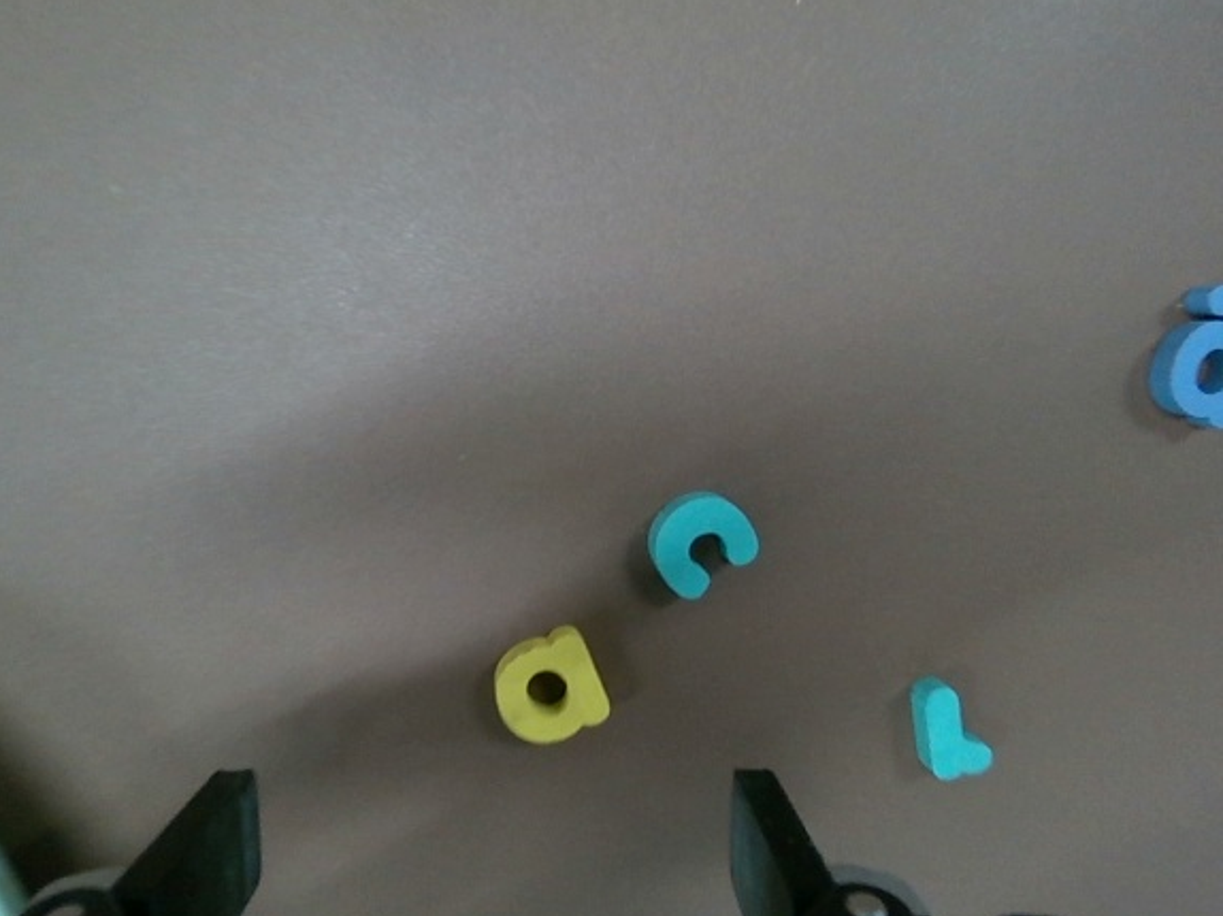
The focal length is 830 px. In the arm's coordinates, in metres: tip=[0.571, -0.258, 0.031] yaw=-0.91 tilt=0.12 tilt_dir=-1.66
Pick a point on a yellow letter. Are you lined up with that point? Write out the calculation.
Yellow letter: pixel (548, 687)
Going straight down, the gripper lands at: (491, 702)
Offset right in the image: about 0.014 m
Offset up in the image: about 0.004 m
Image right, in the arm's axes = (cos(yaw), sin(yaw)) = (cos(-0.91), sin(-0.91)) = (0.614, -0.790)
Image up, in the arm's axes = (-sin(yaw), cos(yaw)) = (0.790, 0.614)
Move = offset right * image right + offset up * image up = 0.014 * (0.614, -0.790) + 0.004 * (0.790, 0.614) = (0.012, -0.009) m
Target = tip + move = (0.571, -0.258) + (0.012, -0.009) = (0.583, -0.267) m
Length of the move = sqrt(0.012^2 + (-0.009)^2) = 0.015 m
Lined up (within 0.02 m)? 0.015 < 0.02, so yes
